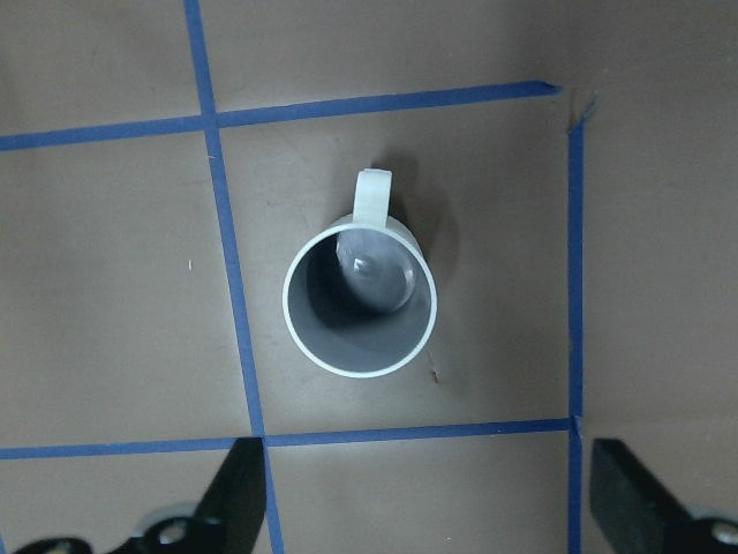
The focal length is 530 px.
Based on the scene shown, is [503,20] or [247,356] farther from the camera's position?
[247,356]

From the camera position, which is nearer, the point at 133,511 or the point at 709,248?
the point at 709,248

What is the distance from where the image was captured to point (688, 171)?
0.311m

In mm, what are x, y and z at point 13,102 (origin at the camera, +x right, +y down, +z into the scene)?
(-211, -104, 312)

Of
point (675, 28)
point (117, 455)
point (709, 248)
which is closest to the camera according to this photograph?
point (675, 28)

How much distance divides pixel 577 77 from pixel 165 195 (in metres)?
0.249

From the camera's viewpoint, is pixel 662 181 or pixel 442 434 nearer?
pixel 662 181

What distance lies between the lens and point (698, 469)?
35.0cm

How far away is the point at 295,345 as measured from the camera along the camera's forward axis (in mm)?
343

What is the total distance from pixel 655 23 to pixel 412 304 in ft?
0.679

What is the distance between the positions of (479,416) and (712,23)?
0.264 meters

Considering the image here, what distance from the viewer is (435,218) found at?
32.0 centimetres

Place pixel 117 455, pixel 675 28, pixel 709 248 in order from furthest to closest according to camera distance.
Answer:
pixel 117 455
pixel 709 248
pixel 675 28

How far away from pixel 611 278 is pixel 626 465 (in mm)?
220

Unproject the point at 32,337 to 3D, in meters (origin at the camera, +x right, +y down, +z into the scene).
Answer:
(-0.220, 0.038, 0.345)

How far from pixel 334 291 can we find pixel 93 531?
0.797ft

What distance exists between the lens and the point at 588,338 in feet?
1.099

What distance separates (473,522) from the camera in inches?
14.32

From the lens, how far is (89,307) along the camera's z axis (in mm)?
340

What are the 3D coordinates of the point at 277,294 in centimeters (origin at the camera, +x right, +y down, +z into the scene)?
(-6.0, 1.0, 33.6)

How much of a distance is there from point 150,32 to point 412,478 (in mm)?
318

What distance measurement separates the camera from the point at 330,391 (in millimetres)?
347

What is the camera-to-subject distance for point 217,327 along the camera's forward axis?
1.116ft
